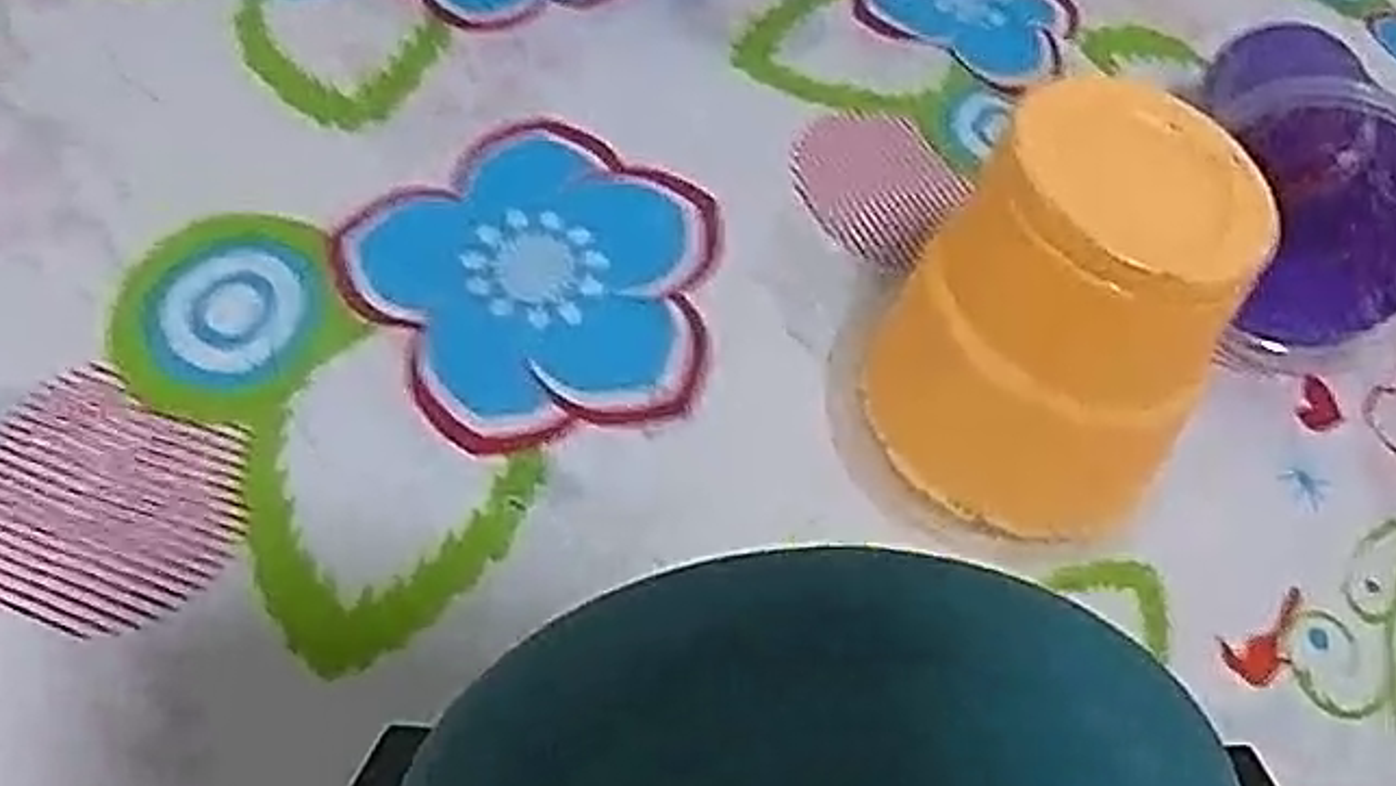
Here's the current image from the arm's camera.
### To protect a centred gripper from the orange cup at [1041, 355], on which side should a bumper pad go, left or right?
right

### If this photo were cropped to just its right half, would most of the orange cup survive the crop?
yes

